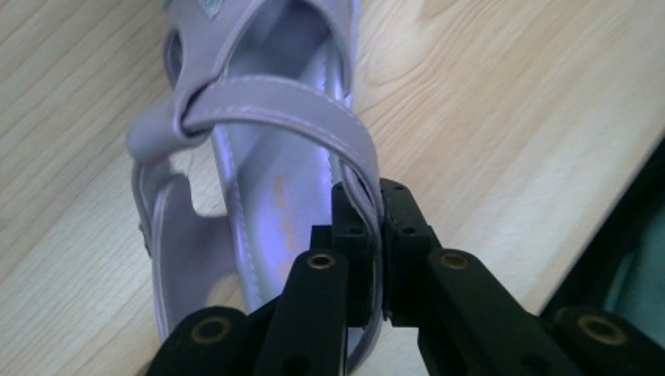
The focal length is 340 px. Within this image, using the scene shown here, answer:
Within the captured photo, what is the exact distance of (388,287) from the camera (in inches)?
3.30

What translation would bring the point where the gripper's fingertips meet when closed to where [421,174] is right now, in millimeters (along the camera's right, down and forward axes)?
(30, -14, 40)

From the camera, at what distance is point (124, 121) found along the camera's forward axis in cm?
14.0

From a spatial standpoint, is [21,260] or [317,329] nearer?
[317,329]

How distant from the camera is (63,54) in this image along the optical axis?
0.14 m

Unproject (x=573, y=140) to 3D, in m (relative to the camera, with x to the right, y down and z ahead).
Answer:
(0.118, -0.024, 0.165)

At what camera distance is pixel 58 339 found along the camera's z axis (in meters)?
0.13

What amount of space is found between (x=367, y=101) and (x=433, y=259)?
0.314 ft

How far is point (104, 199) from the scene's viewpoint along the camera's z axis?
0.14m

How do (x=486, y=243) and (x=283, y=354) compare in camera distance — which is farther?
(x=486, y=243)

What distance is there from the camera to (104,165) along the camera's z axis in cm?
13.7

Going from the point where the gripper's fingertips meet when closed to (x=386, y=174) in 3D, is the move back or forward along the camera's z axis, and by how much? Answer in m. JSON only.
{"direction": "forward", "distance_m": 0.038}

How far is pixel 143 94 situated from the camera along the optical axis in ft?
0.46

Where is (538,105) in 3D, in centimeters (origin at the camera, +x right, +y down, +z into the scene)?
(10.0, -4.0, 16.4)

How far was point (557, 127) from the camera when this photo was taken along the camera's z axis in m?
0.17

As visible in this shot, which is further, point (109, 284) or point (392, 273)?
point (109, 284)

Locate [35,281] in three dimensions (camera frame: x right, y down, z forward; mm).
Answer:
(-116, 36, 131)

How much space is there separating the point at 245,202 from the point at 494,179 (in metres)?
0.11

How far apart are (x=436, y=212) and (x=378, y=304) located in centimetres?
7.6

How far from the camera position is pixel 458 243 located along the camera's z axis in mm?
153

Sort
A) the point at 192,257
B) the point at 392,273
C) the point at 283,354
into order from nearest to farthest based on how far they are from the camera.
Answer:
the point at 283,354 → the point at 392,273 → the point at 192,257

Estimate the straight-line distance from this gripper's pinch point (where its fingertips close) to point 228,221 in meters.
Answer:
0.05

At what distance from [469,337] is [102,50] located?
0.17 metres

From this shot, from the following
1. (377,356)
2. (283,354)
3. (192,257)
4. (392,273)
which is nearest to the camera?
(283,354)

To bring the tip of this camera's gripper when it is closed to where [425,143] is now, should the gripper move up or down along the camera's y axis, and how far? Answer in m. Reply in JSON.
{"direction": "up", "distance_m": 0.028}

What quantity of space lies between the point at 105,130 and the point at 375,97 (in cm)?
11.5
